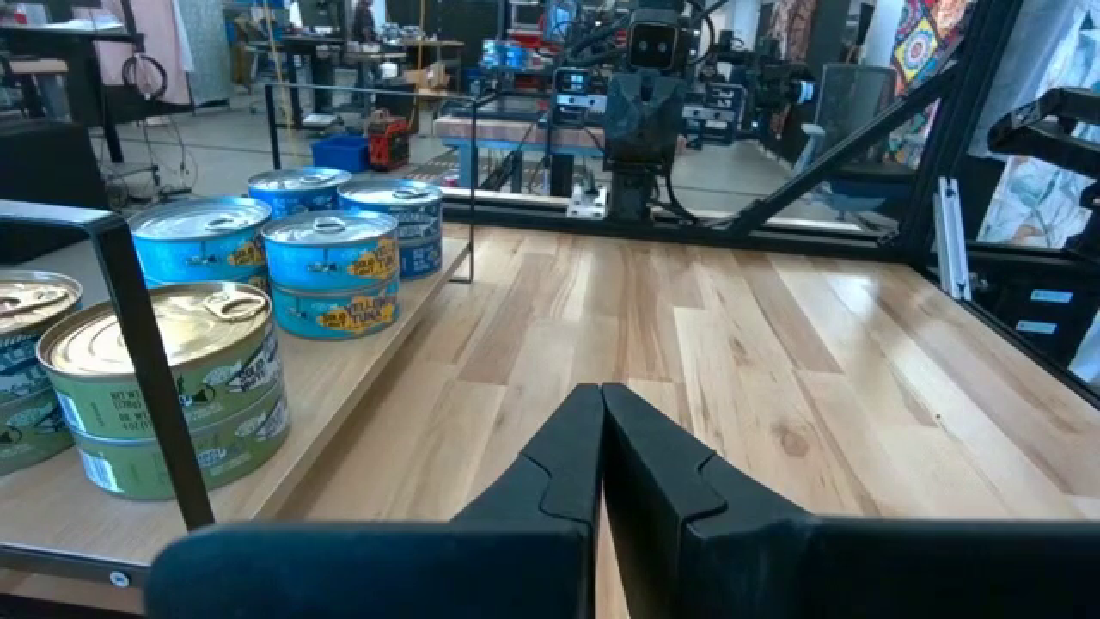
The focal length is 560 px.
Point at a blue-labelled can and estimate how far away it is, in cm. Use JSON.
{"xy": [330, 246], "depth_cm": 33.6}
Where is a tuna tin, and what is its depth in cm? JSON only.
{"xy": [219, 337], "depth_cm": 23.2}
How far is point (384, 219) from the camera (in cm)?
38.6
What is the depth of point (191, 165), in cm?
378.9
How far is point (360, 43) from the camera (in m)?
3.613
